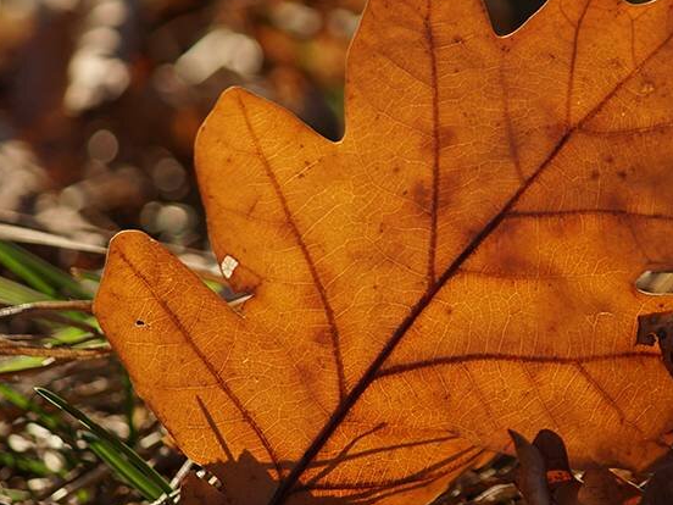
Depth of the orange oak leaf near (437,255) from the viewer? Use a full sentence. The camera is separated from the orange oak leaf near (437,255) by 0.271 m.
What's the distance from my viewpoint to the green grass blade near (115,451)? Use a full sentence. Along the camera's viewing axis, the green grass blade near (115,451) is 0.295 m out.
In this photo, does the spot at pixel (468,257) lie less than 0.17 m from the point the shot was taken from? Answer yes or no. no
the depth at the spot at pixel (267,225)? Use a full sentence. The z-distance from the camera to the spot at pixel (267,225) is 0.270 m.
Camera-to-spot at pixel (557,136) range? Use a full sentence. The range from the camera to the spot at pixel (557,136) is 0.269 m.
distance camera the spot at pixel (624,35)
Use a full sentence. Looking through the camera, the spot at pixel (624,35) is about 0.266 m away.
